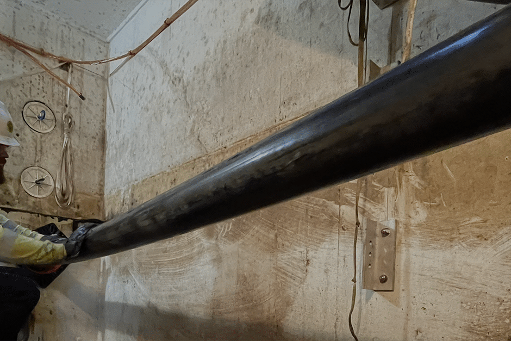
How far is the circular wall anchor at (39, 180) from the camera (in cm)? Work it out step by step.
Edges: (20, 181), (54, 181)
Physical size ≈ 22.4 cm
Apparent size = 54 - 20 = 34 px
Focal length ≈ 430 px
Distance = focal length * physical size / apparent size = 430 * 22.4 / 34 = 283.3 cm
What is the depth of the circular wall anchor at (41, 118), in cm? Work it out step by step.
Edges: (22, 116), (55, 116)
Physical size ≈ 22.5 cm
Apparent size = 55 - 22 = 33 px
Distance = focal length * physical size / apparent size = 430 * 22.5 / 33 = 293.2 cm
